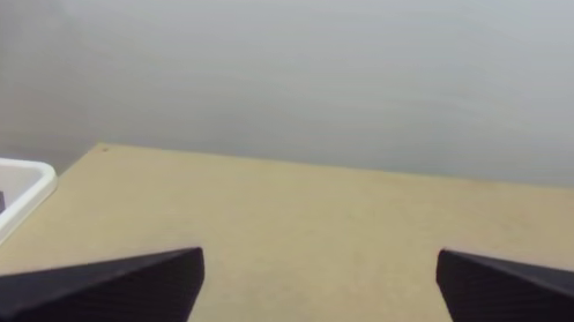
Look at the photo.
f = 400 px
From the viewpoint of this photo, the surface at (165,124) is 0.684 metres away.
From the viewpoint of this photo, the surface at (94,52) is 0.637 metres away.
The distance between the lens and the surface at (226,61) is 0.646 metres.
A straight line from the surface at (567,38) to the surface at (226,61) would be 0.657 metres long.
In the real scene, the surface at (215,106) and the surface at (94,52) are separated by 0.248 metres, point to point.
The surface at (567,38) lies at roughly 0.618 metres from the camera.
Looking through the camera, the surface at (141,34) is about 0.626 metres away.
